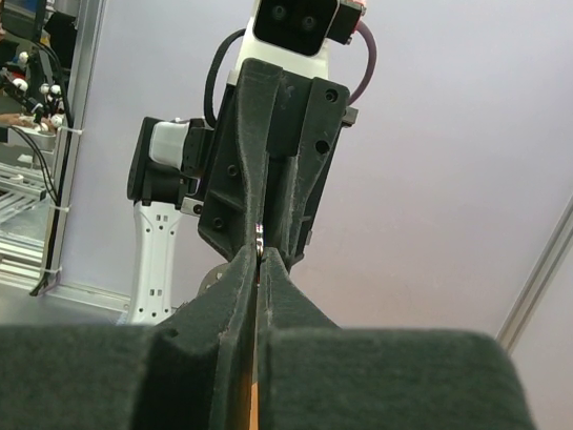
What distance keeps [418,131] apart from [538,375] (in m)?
0.576

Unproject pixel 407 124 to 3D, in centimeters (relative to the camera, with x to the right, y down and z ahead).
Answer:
(23.7, -17.8, 80.1)

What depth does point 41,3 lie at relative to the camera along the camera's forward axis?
1.720 feet

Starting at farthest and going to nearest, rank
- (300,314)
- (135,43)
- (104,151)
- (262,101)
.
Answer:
(104,151)
(135,43)
(262,101)
(300,314)

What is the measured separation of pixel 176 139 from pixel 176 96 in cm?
28.8

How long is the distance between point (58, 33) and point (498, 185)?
88.2cm

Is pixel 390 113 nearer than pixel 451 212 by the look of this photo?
Yes

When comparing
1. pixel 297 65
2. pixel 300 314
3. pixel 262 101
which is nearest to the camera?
pixel 300 314

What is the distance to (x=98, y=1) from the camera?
2.171ft

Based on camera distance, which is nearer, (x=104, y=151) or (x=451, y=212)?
(x=104, y=151)

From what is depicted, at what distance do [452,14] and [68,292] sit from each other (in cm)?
92.3

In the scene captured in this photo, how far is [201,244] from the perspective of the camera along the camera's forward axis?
0.856 meters

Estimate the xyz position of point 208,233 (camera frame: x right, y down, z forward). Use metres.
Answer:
(-0.042, 0.010, 0.218)

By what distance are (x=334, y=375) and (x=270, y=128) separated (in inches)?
7.92

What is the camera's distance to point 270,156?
224 mm

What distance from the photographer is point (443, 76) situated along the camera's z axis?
775 millimetres

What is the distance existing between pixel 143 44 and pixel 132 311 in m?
0.462

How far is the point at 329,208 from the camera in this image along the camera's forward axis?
2.781ft

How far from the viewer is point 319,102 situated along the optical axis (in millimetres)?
220

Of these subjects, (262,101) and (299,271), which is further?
(299,271)

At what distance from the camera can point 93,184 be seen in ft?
2.577

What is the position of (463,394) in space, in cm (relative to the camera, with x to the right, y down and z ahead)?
(1.3, 1.3, 3.1)

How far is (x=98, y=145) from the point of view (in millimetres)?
760
